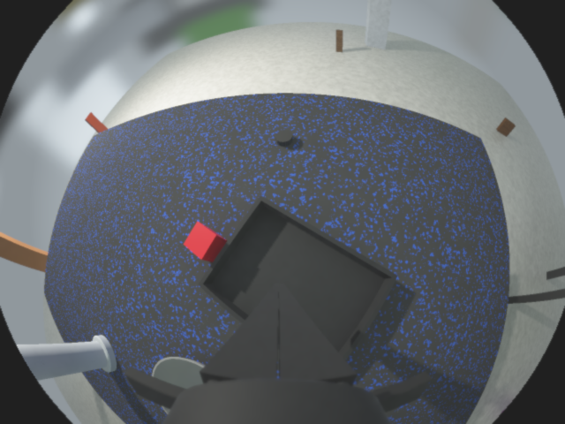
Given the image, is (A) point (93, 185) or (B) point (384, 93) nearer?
(A) point (93, 185)

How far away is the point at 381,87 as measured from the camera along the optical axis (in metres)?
1.206

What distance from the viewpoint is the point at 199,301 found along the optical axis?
0.221m

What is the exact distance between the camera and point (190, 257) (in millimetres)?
247

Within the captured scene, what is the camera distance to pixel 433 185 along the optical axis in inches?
9.08

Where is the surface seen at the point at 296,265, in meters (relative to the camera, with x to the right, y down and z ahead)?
(0.017, 0.066, 0.221)

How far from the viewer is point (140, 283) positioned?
242 mm

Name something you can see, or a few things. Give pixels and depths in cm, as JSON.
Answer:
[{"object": "cap", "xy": [284, 138], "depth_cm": 28.5}, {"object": "cube", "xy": [205, 242], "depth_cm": 21.3}]

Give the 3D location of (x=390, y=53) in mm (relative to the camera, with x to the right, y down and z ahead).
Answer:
(1438, -2107, 1510)

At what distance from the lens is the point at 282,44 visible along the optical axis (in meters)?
1.802

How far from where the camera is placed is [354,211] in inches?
9.33

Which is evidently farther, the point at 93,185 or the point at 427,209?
the point at 93,185

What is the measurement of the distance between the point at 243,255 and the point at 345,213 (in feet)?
0.482

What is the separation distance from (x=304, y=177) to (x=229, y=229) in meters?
0.132

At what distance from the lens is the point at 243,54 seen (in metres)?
1.824

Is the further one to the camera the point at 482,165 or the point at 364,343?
the point at 482,165

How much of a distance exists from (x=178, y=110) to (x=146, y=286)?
0.444m

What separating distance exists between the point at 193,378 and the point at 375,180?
40.6 cm
